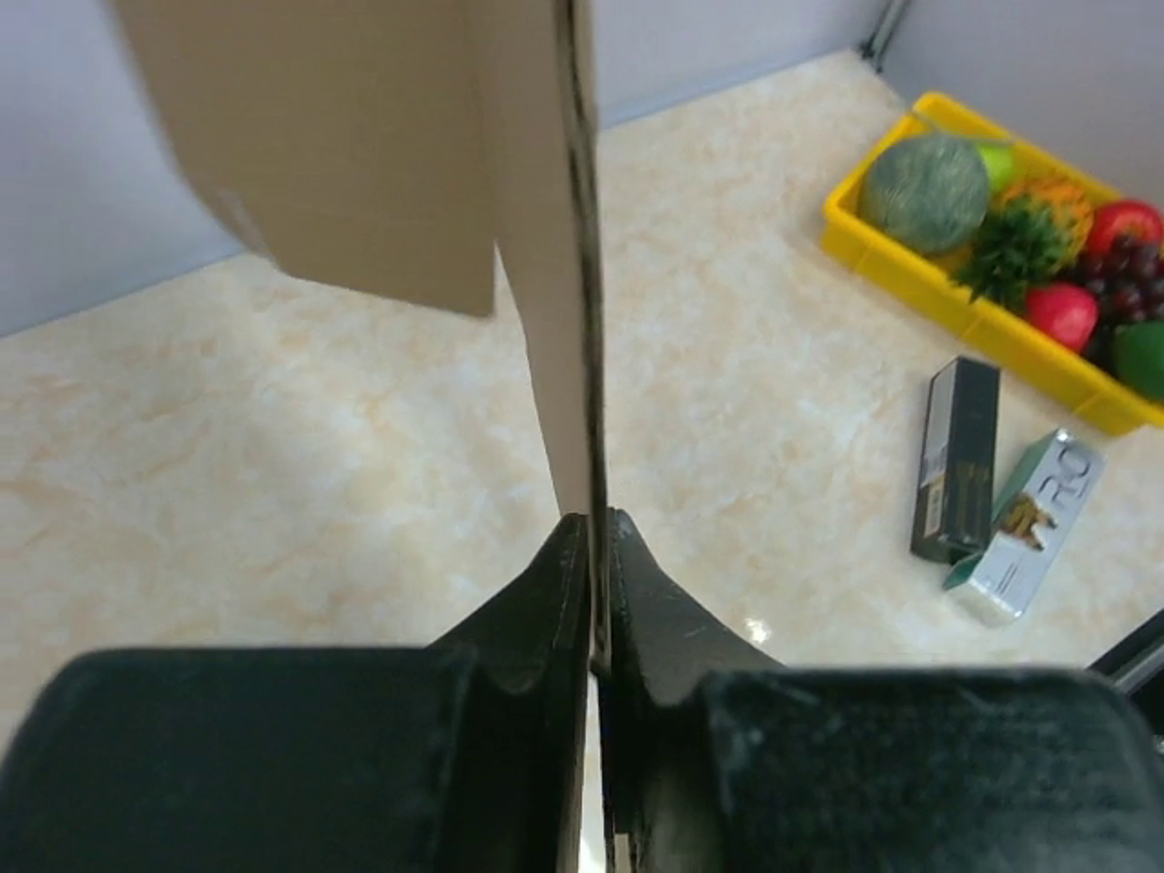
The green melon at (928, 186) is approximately 4.5 in in width.
